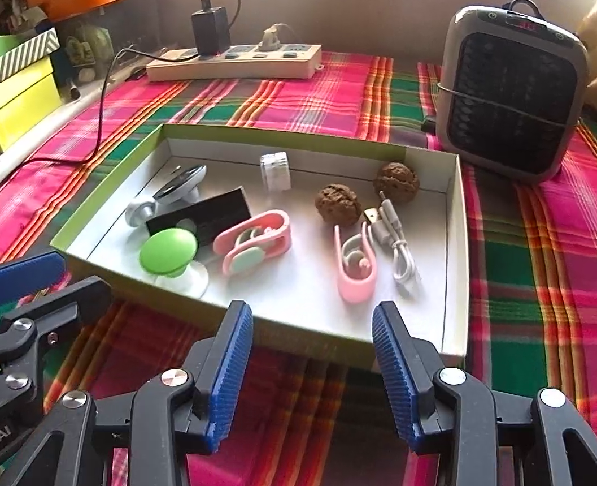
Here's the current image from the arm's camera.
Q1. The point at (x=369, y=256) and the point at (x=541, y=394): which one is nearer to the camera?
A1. The point at (x=541, y=394).

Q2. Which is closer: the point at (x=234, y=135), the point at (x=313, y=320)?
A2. The point at (x=313, y=320).

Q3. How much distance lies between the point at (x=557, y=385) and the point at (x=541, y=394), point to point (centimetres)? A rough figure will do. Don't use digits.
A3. Twelve centimetres.

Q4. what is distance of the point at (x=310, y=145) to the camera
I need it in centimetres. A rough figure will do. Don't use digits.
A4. Twenty-four centimetres.

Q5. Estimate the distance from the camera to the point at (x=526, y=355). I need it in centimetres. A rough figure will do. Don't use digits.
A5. Fifteen centimetres.

